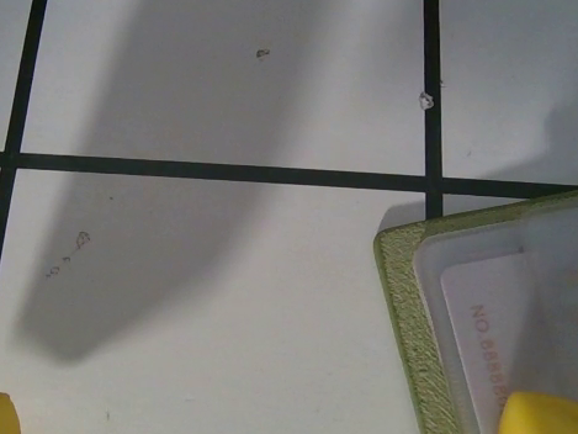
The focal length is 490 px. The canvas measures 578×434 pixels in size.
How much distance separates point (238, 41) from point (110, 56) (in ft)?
0.105

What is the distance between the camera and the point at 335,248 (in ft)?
0.362

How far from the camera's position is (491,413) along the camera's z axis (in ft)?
0.337

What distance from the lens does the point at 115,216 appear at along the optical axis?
0.358 ft

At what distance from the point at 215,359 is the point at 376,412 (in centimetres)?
3.6

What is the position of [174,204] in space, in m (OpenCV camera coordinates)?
(-0.026, -0.003, 0.111)

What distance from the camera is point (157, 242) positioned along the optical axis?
0.108 metres

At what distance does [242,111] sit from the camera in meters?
0.118

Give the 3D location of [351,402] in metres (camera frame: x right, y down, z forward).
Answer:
(0.013, 0.039, 0.102)

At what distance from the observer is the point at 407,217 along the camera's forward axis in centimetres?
11.3

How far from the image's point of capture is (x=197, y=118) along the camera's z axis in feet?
0.382

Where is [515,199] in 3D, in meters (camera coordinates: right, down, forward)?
(0.052, -0.004, 0.116)

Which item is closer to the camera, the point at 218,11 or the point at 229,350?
the point at 229,350

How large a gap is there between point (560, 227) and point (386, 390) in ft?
0.177

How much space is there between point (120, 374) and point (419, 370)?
64 millimetres

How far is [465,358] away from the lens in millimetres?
105

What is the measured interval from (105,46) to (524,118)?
0.103m

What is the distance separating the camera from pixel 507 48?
12.6cm

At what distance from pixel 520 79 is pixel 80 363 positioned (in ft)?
0.400
